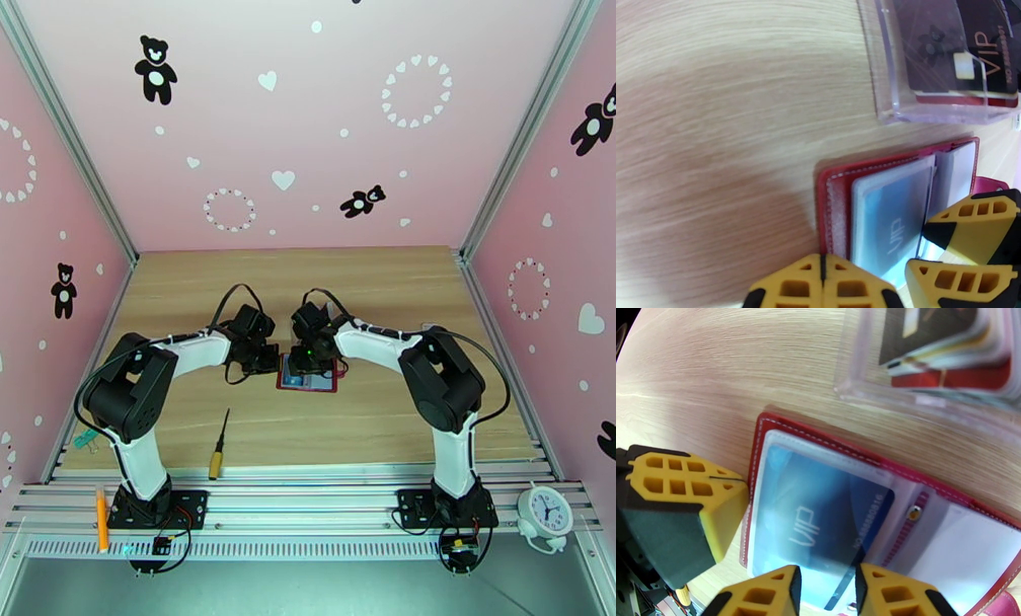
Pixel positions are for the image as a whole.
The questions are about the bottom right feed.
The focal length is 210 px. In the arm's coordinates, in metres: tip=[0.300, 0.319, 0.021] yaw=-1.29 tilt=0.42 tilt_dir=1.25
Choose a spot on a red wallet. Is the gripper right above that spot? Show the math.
Red wallet: pixel (762, 434)
Spot straight below the gripper: (834, 566)
Gap right in the image ≈ -0.037 m
Gap up in the image ≈ 0.061 m
Image right, in the arm's axes = (cos(yaw), sin(yaw)) = (cos(-1.29), sin(-1.29)) = (0.277, -0.961)
Image up, in the arm's axes = (-sin(yaw), cos(yaw)) = (0.961, 0.277)
Move = gap right × image right + gap up × image up = -0.037 × (0.277, -0.961) + 0.061 × (0.961, 0.277) = (0.048, 0.052) m
Target = tip + move = (0.300, 0.319) + (0.048, 0.052) = (0.348, 0.371) m
Distance to move = √(0.048² + 0.052²) = 0.071 m
Lined up (within 0.02 m)? 0.071 ≥ 0.02, so no
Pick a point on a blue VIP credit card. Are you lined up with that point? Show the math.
Blue VIP credit card: pixel (819, 511)
Spot straight below the gripper: (834, 566)
Gap right in the image ≈ -0.007 m
Gap up in the image ≈ 0.029 m
Image right, in the arm's axes = (cos(yaw), sin(yaw)) = (cos(-1.29), sin(-1.29)) = (0.277, -0.961)
Image up, in the arm's axes = (-sin(yaw), cos(yaw)) = (0.961, 0.277)
Move = gap right × image right + gap up × image up = -0.007 × (0.277, -0.961) + 0.029 × (0.961, 0.277) = (0.026, 0.015) m
Target = tip + move = (0.300, 0.319) + (0.026, 0.015) = (0.326, 0.334) m
Distance to move = √(0.026² + 0.015²) = 0.030 m
Lined up (within 0.02 m)? 0.030 ≥ 0.02, so no
